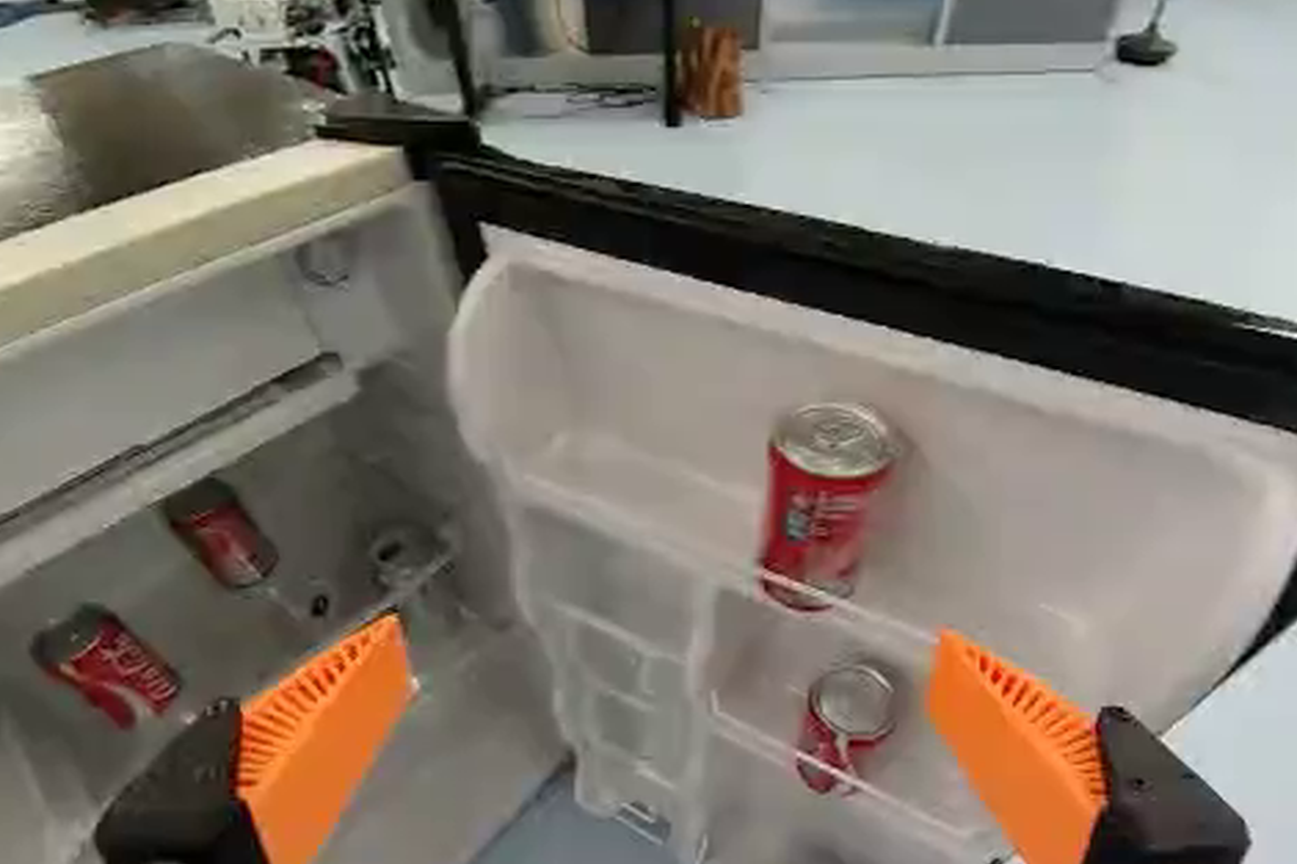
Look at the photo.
The width across the red can works out to 5 cm.
